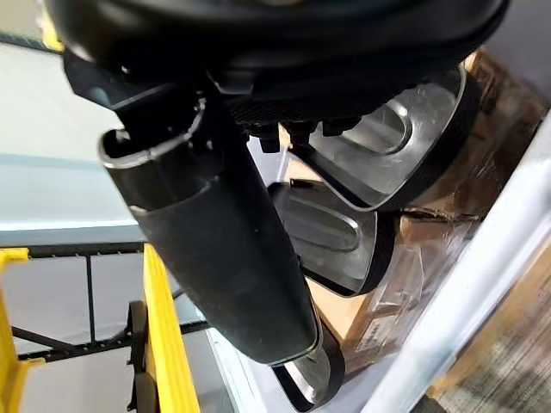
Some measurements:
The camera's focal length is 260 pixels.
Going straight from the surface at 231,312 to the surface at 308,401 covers forty centimetres.
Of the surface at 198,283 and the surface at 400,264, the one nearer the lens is the surface at 198,283.
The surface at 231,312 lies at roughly eight centimetres from the camera.
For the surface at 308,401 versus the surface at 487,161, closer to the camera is the surface at 487,161.
